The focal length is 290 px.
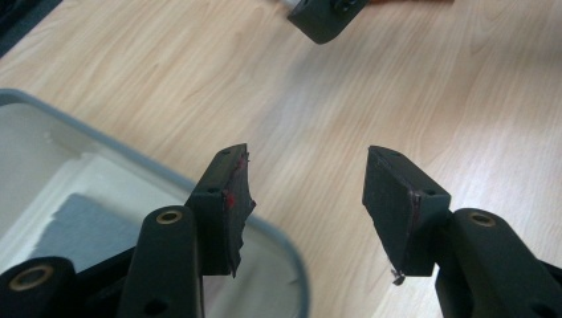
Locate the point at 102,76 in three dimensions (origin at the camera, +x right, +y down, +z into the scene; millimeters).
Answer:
(-197, -92, 315)

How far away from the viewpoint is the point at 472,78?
258 mm

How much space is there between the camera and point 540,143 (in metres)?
0.229

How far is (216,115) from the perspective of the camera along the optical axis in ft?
0.907

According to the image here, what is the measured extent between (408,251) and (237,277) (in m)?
0.166

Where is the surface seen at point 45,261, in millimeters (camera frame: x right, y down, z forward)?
(-47, 20, 56)

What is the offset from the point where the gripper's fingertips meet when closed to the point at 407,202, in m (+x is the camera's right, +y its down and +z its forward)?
(0.024, 0.004, -0.037)

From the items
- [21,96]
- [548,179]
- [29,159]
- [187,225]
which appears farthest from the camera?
[29,159]

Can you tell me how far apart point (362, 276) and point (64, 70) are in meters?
0.377

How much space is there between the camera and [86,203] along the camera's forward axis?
0.254m

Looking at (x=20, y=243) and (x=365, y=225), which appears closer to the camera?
(x=365, y=225)

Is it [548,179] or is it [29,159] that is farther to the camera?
[29,159]

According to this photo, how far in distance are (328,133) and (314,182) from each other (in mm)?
47

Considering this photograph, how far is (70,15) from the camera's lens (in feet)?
1.188

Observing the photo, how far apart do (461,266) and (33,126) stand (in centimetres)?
29.3

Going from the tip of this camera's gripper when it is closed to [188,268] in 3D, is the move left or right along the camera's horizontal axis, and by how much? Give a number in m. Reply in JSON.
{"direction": "left", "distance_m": 0.027}

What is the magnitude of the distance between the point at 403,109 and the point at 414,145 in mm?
35

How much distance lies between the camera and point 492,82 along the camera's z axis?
25.4cm

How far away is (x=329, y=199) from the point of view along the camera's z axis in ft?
0.763

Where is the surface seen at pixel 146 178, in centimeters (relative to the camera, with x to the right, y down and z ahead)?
(-11.9, 1.7, 25.4)

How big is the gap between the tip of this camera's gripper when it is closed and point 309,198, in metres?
0.124

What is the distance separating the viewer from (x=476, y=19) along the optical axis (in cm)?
28.3

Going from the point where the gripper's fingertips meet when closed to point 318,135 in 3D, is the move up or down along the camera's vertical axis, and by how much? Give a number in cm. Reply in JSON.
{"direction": "up", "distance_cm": 2.8}

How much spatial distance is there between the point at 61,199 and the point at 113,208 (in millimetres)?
54

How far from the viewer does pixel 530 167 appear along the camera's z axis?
22.3 centimetres

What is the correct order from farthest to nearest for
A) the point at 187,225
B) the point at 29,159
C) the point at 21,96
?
the point at 29,159 > the point at 21,96 > the point at 187,225

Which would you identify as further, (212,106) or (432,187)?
(212,106)
